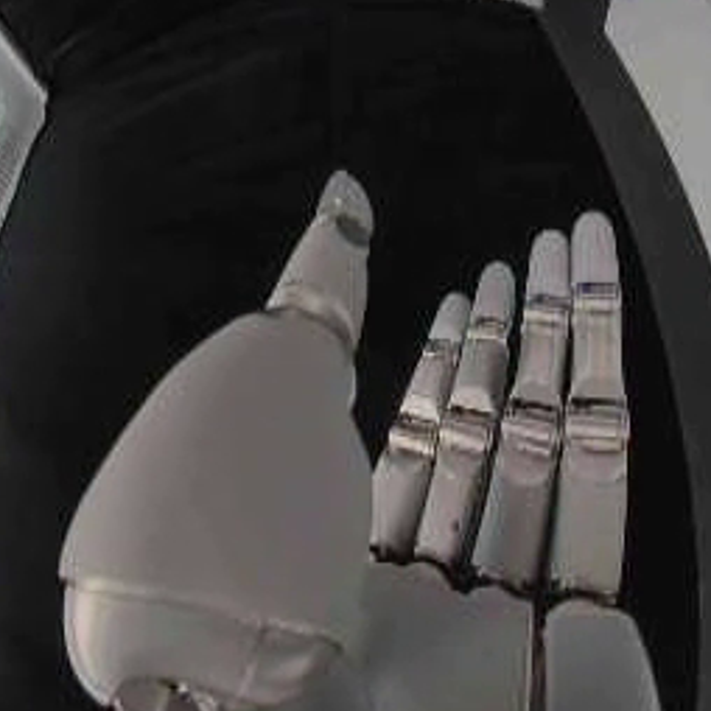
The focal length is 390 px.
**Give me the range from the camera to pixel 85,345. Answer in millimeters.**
About 770 mm.

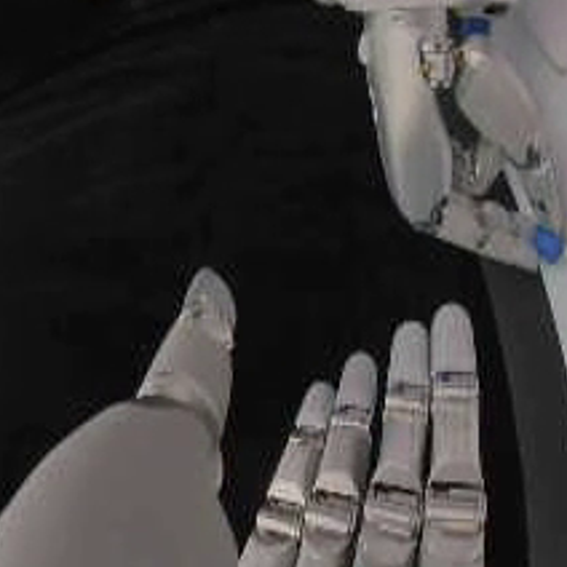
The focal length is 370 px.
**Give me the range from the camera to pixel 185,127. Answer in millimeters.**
About 1002 mm.

